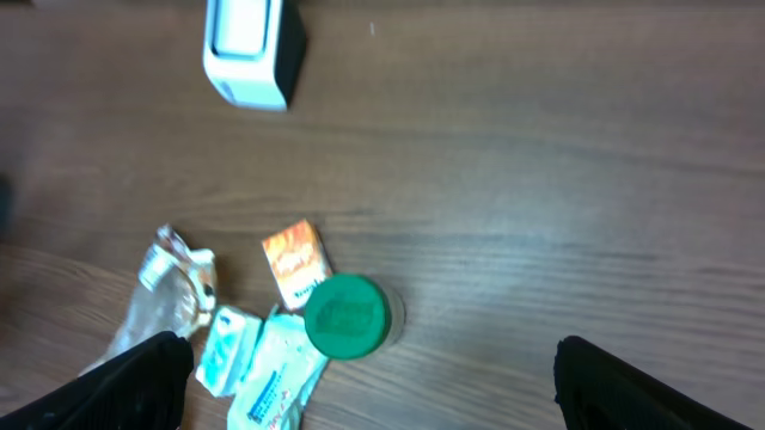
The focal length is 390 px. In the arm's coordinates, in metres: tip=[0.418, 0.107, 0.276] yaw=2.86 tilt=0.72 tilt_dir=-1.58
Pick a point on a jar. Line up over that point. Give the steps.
Jar: pixel (354, 309)
Spot straight below the gripper: (449, 328)
Gap right in the image ≈ -0.067 m
Gap up in the image ≈ 0.014 m
Image right, in the arm's axes = (cos(yaw), sin(yaw)) = (cos(2.86), sin(2.86)) = (-0.961, 0.278)
Image up, in the arm's axes = (-sin(yaw), cos(yaw)) = (-0.278, -0.961)
Move = gap right · image right + gap up · image up = -0.067 · (-0.961, 0.278) + 0.014 · (-0.278, -0.961) = (0.060, -0.032) m
Goal = tip + move = (0.418, 0.107) + (0.060, -0.032) = (0.478, 0.075) m
Length of the move = √(0.060² + (-0.032)²) = 0.068 m
Lined up to begin with (within 0.02 m)? 0.068 ≥ 0.02, so no
